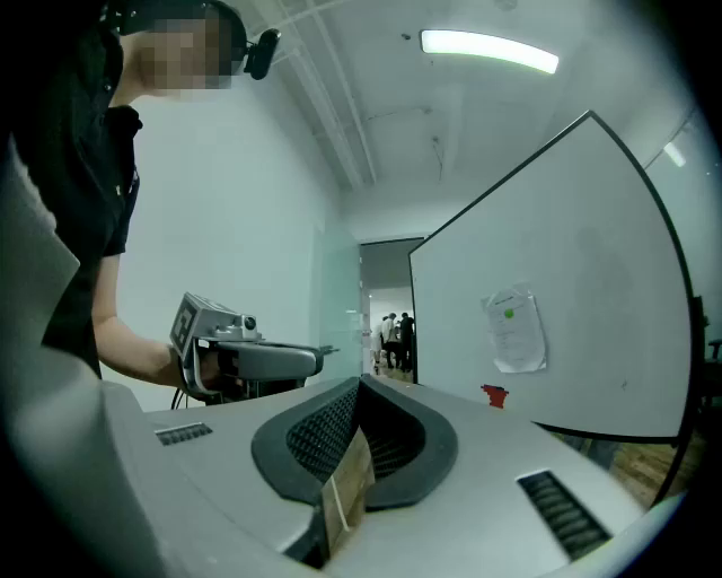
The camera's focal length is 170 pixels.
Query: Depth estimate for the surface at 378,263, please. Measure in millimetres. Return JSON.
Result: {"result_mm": 2546}
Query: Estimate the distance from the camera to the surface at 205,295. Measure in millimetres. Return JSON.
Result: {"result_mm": 663}
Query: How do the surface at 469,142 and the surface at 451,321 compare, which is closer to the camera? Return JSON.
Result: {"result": "surface at 451,321"}
